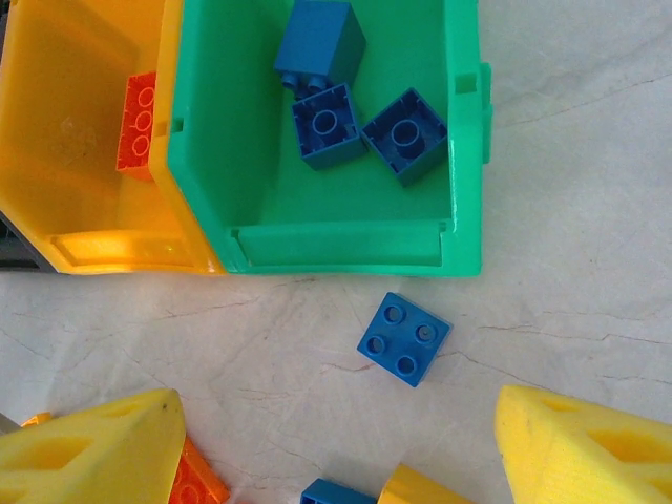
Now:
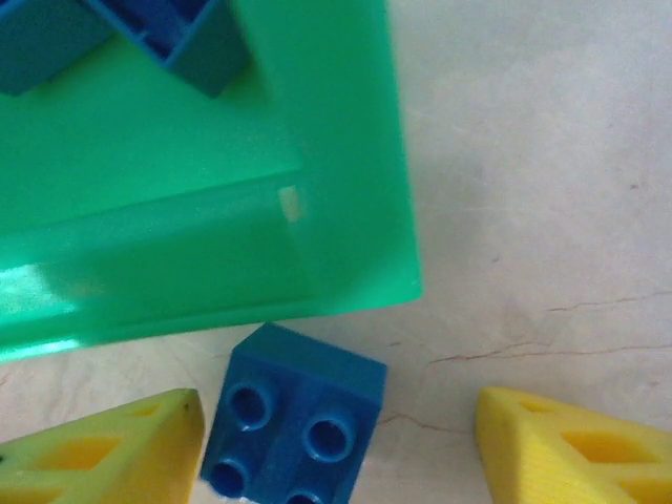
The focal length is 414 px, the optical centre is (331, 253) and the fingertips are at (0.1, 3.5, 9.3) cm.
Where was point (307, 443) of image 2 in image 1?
[417, 336]
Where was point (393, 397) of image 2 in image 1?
[457, 341]
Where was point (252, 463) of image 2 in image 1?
[387, 341]
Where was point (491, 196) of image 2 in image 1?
[522, 253]
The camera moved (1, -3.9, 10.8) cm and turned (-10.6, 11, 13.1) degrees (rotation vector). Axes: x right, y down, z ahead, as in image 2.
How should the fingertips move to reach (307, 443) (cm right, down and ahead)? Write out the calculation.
In image 1: (417, 336)
Lens distortion: small
With the camera's turn undone = (417, 336) rotated by (10.6, -11, -13.1) degrees = (343, 246)
Parallax in y = 246 − 443 = -197 px
Pixels from centre = 246 − 253 = -7 px
Depth = (focal length × move down − pixels from centre × move ahead) / parallax = (414 × (-3.9) − (-7) × 10.8) / (-197) = (-1614.6 − (-75.6)) / (-197) = -1539 / (-197) = 7.8 cm
Right of the camera = (x − centre x) × depth / focal length = (307 − 331) × 7.8 / 414 = -0.5 cm
Down from the camera = (y − centre y) × depth / focal length = (443 − 253) × 7.8 / 414 = 3.6 cm
From the fingertips = (right, down, depth) − fingertips = (-0.5, 3.6, 7.8) − (0.1, 3.5, 9.3) = (-0.6, 0.1, -1.5) cm
Is that point where the fingertips would close? yes
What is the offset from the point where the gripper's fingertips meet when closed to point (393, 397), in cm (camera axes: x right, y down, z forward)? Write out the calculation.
In image 1: (457, 341)
Lens distortion: small
With the camera's turn undone = (457, 341) rotated by (10.6, -11, -13.1) degrees = (380, 241)
Parallax in y = 241 − 397 = -156 px
Pixels from centre = 241 − 253 = -12 px
Depth = (focal length × move down − pixels from centre × move ahead) / parallax = (414 × (-3.9) − (-12) × 10.8) / (-156) = (-1614.6 − (-129.6)) / (-156) = -1485 / (-156) = 9.5 cm
Right of the camera = (x − centre x) × depth / focal length = (393 − 331) × 9.5 / 414 = 1.4 cm
Down from the camera = (y − centre y) × depth / focal length = (397 − 253) × 9.5 / 414 = 3.3 cm
From the fingertips = (right, down, depth) − fingertips = (1.4, 3.3, 9.5) − (0.1, 3.5, 9.3) = (1.3, -0.2, 0.2) cm
Is that point where the fingertips would close? yes
